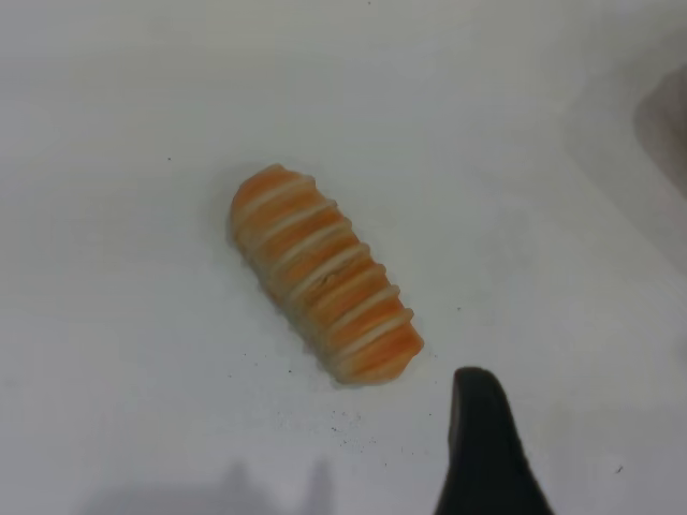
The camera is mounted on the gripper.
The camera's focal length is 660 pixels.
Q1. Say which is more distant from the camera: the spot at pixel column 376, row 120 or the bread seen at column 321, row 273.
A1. The spot at pixel column 376, row 120.

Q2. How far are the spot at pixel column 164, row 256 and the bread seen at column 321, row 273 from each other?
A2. 8.5 centimetres.

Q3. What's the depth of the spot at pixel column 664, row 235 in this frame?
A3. 40.4 centimetres.

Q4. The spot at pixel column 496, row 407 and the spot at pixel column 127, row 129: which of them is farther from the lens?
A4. The spot at pixel column 127, row 129.

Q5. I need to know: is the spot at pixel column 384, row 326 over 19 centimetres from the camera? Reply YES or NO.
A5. YES.

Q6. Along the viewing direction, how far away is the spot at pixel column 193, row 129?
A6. 35.8 centimetres.

